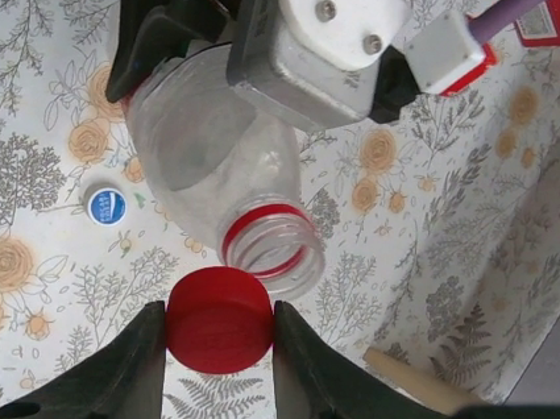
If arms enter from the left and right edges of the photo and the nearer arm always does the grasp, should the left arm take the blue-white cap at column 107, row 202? yes
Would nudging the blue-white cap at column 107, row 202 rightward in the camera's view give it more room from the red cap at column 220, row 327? no
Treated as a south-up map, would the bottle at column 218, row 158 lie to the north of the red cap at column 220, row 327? no
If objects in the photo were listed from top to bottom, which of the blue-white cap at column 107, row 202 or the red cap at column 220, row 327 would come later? the red cap
